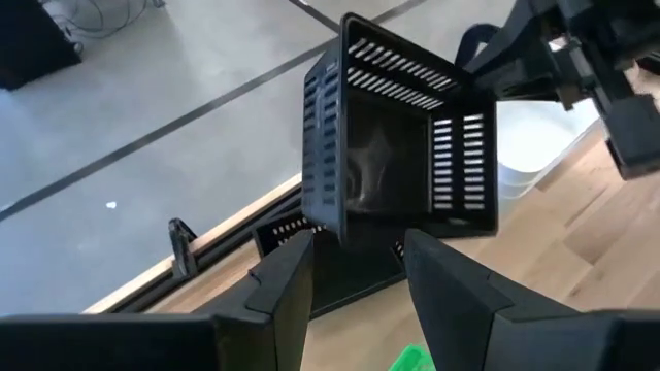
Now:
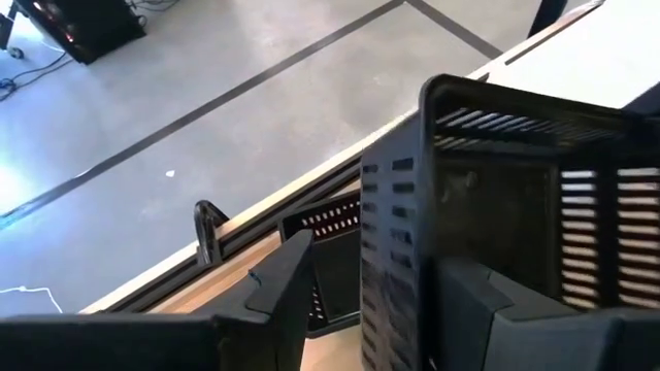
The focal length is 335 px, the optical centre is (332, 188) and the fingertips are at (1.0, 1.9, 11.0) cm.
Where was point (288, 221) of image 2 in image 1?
[261, 230]
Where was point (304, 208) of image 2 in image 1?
[276, 218]
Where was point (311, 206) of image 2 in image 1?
[282, 216]
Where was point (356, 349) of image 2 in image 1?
[326, 340]
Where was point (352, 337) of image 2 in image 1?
[320, 329]
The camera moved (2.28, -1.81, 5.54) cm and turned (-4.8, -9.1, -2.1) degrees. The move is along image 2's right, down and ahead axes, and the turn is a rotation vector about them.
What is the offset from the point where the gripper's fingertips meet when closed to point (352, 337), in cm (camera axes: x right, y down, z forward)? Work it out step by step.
Match in image 1: (320, 329)
Lens distortion: small
Corrected for the turn = (320, 329) rotated by (4.8, 9.1, 2.1) degrees = (368, 298)
Shift in y = 298 − 337 = -39 px
Pixels from centre = 298 − 188 = 110 px
Depth = (focal length × move down − pixels from centre × move ahead) ÷ shift = (335 × (-1.81) − 110 × 5.54) ÷ (-39) = (-606.35 − 609.4) ÷ (-39) = -1215.75 ÷ (-39) = 31.2 cm
Right of the camera ≈ 1.9 cm
Down from the camera ≈ 14.1 cm
From the fingertips = (right, down, depth) − fingertips = (1.9, 14.1, 31.2) − (1.0, 1.9, 11.0) = (0.9, 12.2, 20.2) cm
Between the fingers? no
